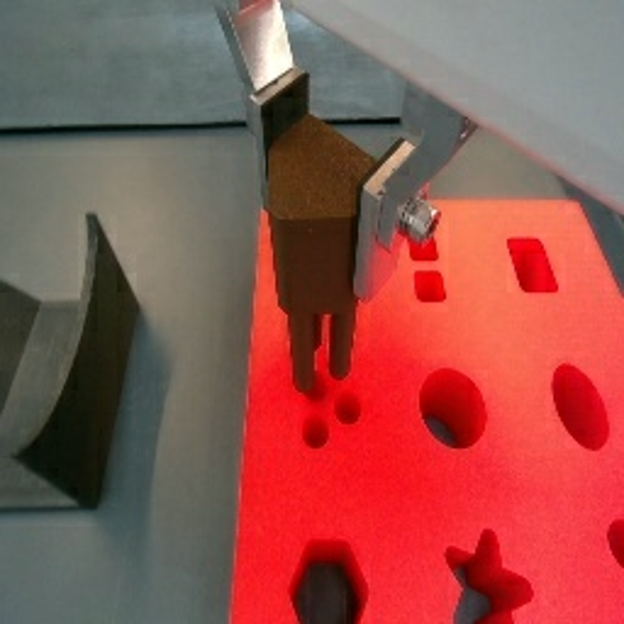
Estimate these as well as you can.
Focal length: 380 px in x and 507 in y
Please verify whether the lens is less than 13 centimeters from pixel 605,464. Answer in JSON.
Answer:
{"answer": false}
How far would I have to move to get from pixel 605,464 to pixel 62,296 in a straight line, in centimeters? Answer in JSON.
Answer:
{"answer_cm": 37.7}
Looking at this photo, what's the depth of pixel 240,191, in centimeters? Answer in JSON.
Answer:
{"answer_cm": 35.7}
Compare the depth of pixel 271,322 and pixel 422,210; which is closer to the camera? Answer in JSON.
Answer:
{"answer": "pixel 422,210"}
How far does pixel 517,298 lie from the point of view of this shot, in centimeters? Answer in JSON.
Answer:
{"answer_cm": 23.7}
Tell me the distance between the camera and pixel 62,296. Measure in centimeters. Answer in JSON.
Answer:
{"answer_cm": 30.9}
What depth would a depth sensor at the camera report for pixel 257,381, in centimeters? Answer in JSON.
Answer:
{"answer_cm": 21.6}
